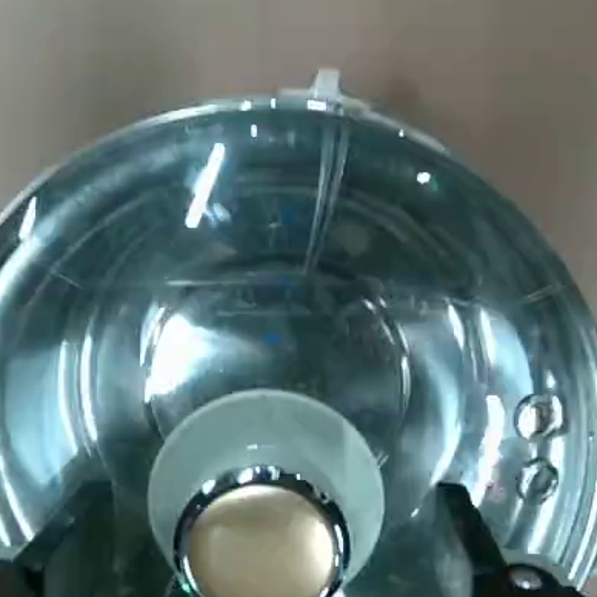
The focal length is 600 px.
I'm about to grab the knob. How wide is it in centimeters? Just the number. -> 5.7
